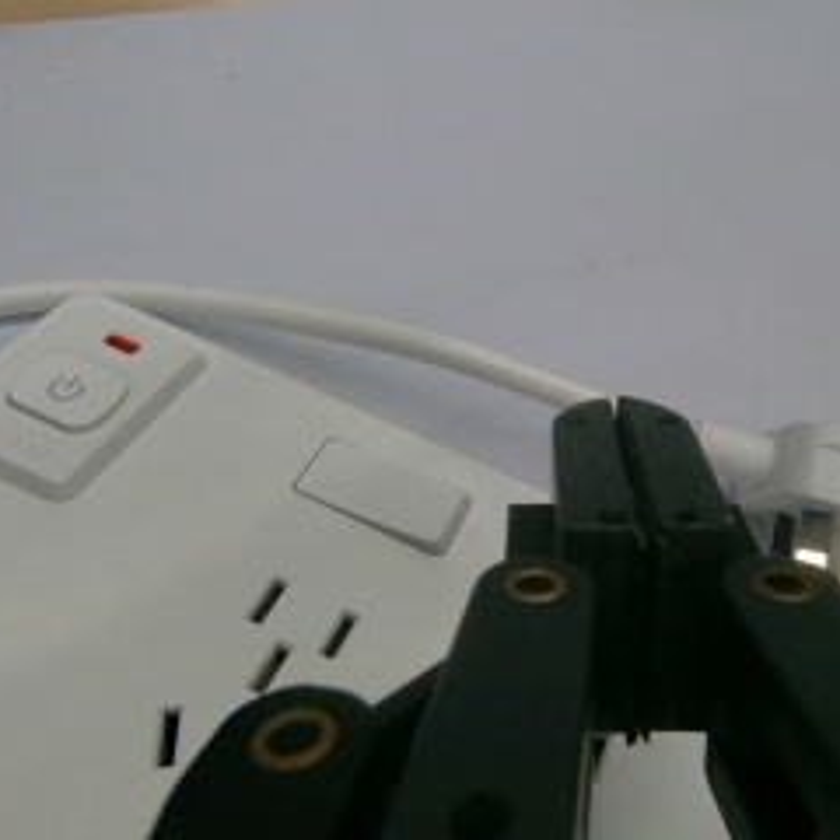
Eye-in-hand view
Prompt: Estimate how far from the lens the power button is. No need to be exact.
Response: 5 inches

Prompt: what is distance of the white power strip to the camera
No need to be exact.
Response: 5 inches

